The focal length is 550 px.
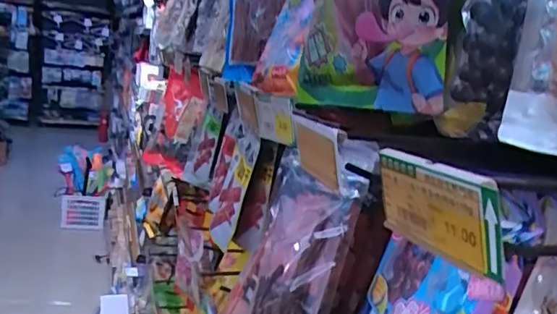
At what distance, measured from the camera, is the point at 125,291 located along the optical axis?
2.28 metres

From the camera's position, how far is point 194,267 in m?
1.09

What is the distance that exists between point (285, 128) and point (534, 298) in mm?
223

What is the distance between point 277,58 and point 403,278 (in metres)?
0.29

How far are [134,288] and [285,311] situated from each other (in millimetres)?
1752

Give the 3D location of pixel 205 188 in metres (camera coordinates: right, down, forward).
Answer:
(-0.162, 0.069, 1.218)

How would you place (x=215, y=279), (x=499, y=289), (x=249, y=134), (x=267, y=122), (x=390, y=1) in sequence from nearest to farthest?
(x=499, y=289) < (x=390, y=1) < (x=267, y=122) < (x=249, y=134) < (x=215, y=279)

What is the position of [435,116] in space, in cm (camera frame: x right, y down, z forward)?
(13.2, -3.4, 46.2)

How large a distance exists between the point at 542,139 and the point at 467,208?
0.09 m

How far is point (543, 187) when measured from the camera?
0.27 meters

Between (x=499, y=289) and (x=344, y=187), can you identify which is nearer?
(x=499, y=289)

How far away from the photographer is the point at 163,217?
1.50 m

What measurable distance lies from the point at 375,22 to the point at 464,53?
84 millimetres

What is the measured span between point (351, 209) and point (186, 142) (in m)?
0.86

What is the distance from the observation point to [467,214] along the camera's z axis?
0.23m

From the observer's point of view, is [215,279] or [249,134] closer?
[249,134]

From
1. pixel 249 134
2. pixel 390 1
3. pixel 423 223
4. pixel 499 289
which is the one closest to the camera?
pixel 423 223

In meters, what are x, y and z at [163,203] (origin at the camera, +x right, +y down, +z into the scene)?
(-0.306, 0.124, 1.463)

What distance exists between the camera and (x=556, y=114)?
0.28 meters

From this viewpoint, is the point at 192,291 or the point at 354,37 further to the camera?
the point at 192,291

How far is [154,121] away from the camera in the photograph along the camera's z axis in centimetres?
182.4

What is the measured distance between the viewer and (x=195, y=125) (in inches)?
53.35

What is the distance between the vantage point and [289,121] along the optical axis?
1.466 ft
